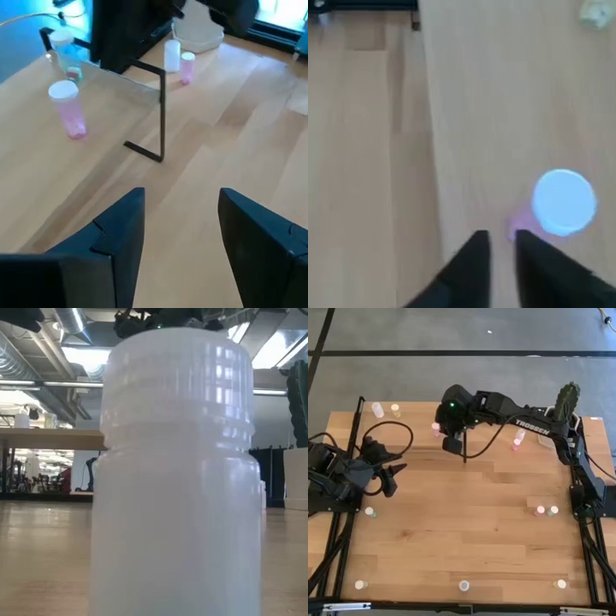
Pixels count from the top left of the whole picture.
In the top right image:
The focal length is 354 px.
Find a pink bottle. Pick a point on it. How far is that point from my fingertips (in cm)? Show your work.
Where the fingertips would meet: at (506, 243), depth: about 10.9 cm
Pink bottle: at (563, 201), depth: about 14.7 cm
Ahead = object depth - fingertip depth = 14.7 - 10.9 = 3.8 cm
Right of the fingertips: about 2.7 cm
Down from the fingertips: about -1.1 cm
Total distance = sqrt(ahead^2 + right^2 + down^2) = sqrt(3.8^2 + 2.7^2 + (-1.1)^2) = 4.8 cm
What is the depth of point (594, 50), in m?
0.253
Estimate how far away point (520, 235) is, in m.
0.101
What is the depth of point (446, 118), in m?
0.221
